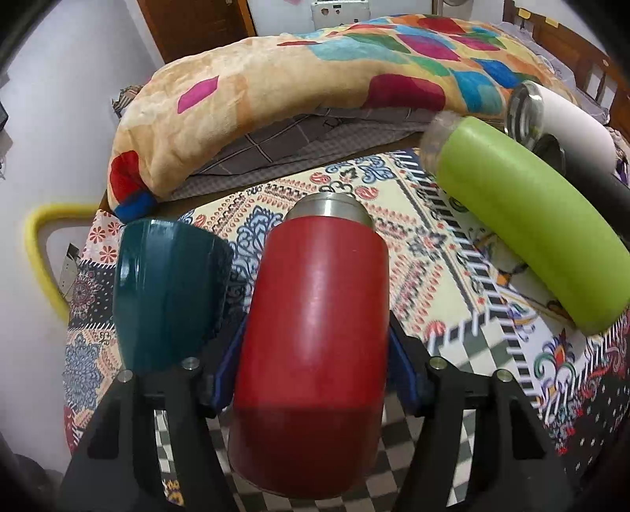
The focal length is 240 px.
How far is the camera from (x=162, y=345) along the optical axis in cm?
8.6

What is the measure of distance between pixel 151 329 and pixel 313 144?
429 mm

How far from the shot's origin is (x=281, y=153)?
421mm

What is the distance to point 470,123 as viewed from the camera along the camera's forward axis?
11.2 centimetres

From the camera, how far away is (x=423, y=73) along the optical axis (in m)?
0.32

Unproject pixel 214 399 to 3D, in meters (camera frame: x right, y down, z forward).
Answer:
(-0.032, 0.046, 0.062)

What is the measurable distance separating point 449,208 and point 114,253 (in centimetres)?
53.3

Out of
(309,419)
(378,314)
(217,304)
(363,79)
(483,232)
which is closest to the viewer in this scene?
(309,419)

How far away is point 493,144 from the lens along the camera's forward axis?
103 millimetres

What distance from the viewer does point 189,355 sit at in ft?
0.30

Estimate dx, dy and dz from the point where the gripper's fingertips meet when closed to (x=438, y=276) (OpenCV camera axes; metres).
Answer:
(0.074, -0.021, 0.002)

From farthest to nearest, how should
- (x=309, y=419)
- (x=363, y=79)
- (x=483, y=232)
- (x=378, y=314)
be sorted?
(x=363, y=79) > (x=483, y=232) > (x=378, y=314) > (x=309, y=419)

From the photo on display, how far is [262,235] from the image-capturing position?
170 mm

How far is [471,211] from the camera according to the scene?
0.14 m

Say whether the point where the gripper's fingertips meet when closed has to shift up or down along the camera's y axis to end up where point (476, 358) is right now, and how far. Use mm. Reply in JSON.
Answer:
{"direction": "down", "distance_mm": 24}

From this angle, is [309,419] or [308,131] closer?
[309,419]

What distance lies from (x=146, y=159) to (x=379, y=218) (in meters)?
0.45

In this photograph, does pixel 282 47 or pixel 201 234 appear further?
pixel 282 47

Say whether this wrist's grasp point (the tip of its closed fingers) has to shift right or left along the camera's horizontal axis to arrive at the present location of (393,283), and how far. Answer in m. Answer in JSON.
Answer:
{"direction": "right", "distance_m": 0.046}

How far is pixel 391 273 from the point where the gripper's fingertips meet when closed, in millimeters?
52

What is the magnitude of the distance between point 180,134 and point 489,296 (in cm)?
44.4

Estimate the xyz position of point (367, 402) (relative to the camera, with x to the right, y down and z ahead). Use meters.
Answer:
(0.018, 0.052, 0.071)

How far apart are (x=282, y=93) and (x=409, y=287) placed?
30.3 cm

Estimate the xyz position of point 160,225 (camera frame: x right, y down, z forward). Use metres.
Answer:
(-0.074, -0.013, 0.097)

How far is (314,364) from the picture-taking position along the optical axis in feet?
0.24

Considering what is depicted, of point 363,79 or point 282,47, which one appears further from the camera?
point 282,47

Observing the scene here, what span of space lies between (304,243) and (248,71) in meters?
0.38
